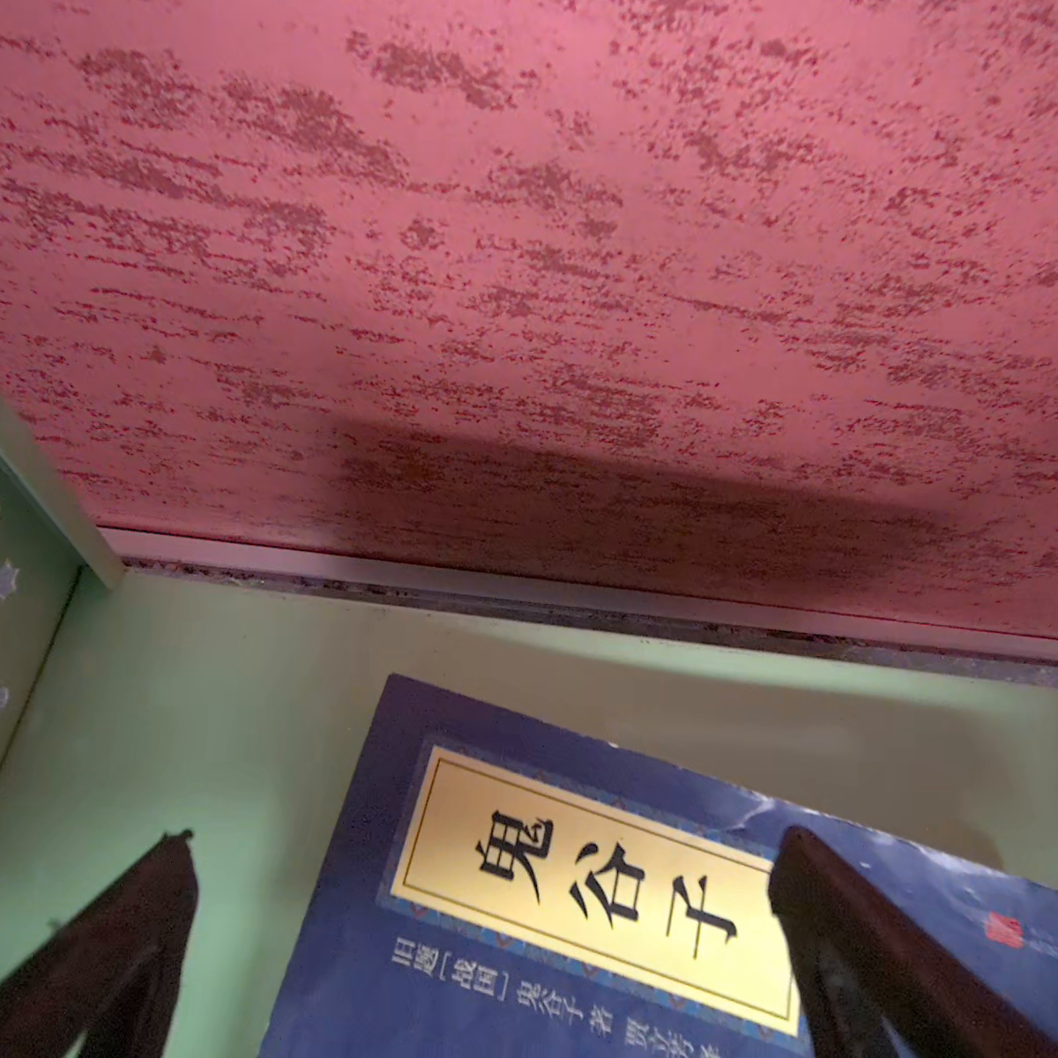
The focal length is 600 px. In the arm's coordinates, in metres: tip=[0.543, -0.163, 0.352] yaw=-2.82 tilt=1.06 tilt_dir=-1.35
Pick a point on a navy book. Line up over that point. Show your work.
Navy book: pixel (607, 880)
Where the gripper would land: (445, 892)
Offset right in the image ~ 0.037 m
Offset up in the image ~ 0.003 m
Image right, in the arm's axes = (cos(yaw), sin(yaw)) = (cos(-2.82), sin(-2.82)) = (-0.949, -0.316)
Image up, in the arm's axes = (-sin(yaw), cos(yaw)) = (0.316, -0.949)
Move = offset right * image right + offset up * image up = 0.037 * (-0.949, -0.316) + 0.003 * (0.316, -0.949) = (-0.034, -0.015) m
Goal = tip + move = (0.543, -0.163) + (-0.034, -0.015) = (0.509, -0.178) m
Length of the move = sqrt((-0.034)**2 + (-0.015)**2) = 0.037 m
Lined up to begin with (within 0.02 m)? 0.037 >= 0.02, so no
